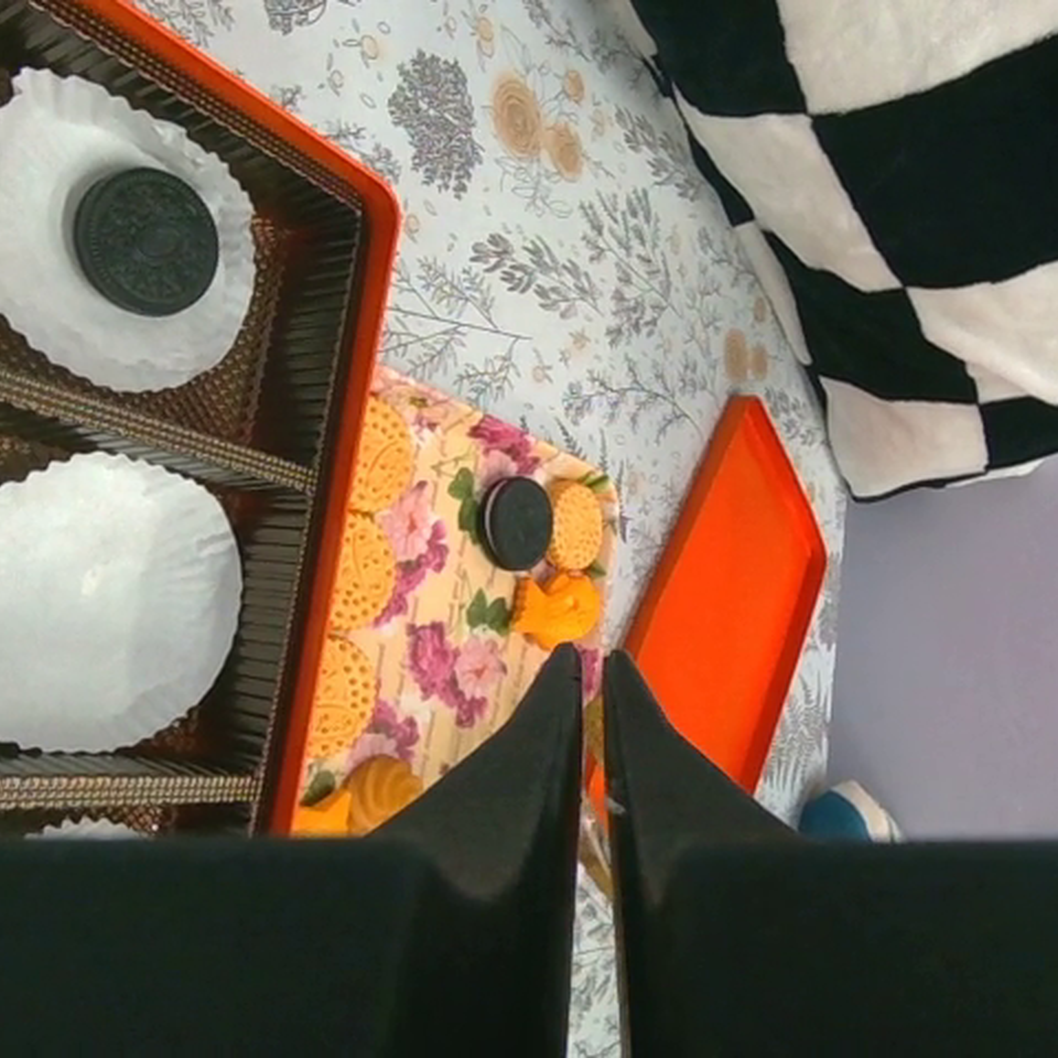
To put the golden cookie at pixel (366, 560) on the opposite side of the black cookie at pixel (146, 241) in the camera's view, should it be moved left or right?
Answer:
Left.
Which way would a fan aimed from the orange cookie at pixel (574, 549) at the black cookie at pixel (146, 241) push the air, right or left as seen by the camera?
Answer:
Left.
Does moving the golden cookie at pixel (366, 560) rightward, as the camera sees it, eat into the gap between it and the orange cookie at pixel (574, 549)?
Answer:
Yes.
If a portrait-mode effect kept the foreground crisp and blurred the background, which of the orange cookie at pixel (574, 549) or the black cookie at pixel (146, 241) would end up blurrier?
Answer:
The orange cookie.
